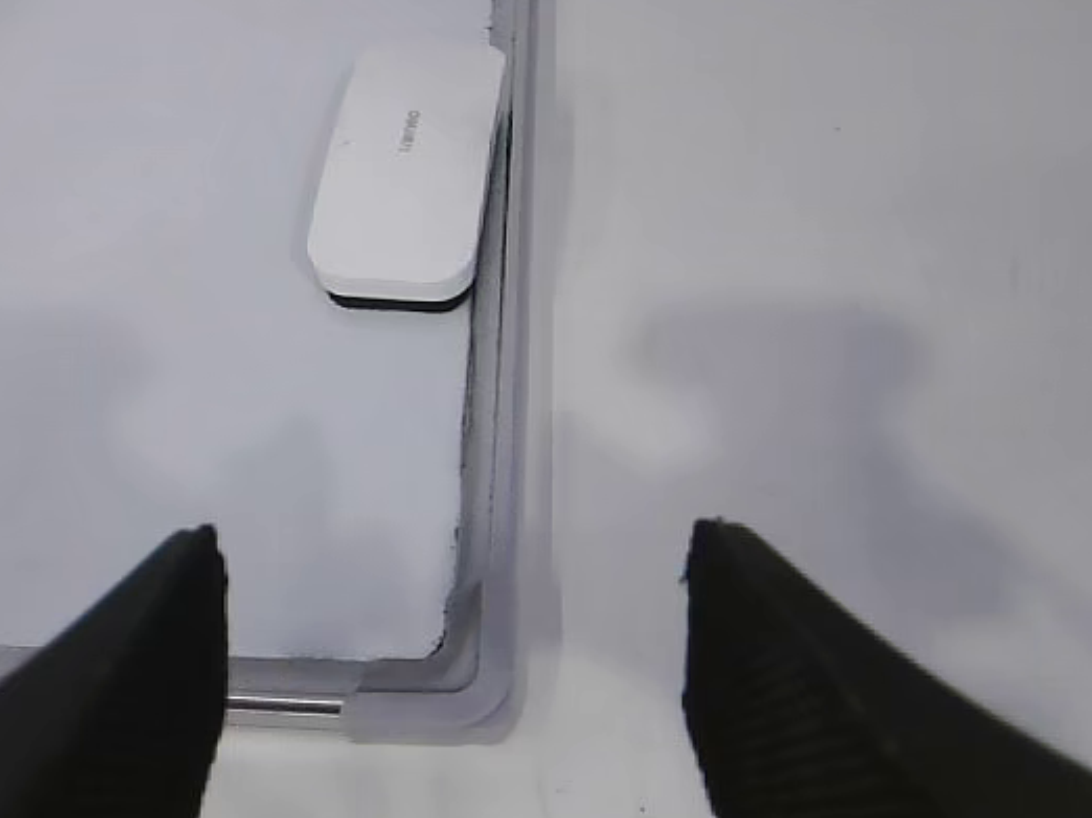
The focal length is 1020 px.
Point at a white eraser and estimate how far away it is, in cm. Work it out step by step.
Location: (394, 239)
Edges: (327, 160), (486, 184)
Span in pixels = sqrt((486 - 327)^2 + (184 - 160)^2) = 161 px
Physical span ≈ 6.2 cm
Distance from the camera = focal length * physical span / span in pixels = 1020 * 6.2 / 161 = 39.3 cm
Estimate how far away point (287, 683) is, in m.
0.300
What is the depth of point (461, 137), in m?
0.391
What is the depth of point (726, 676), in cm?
10.4
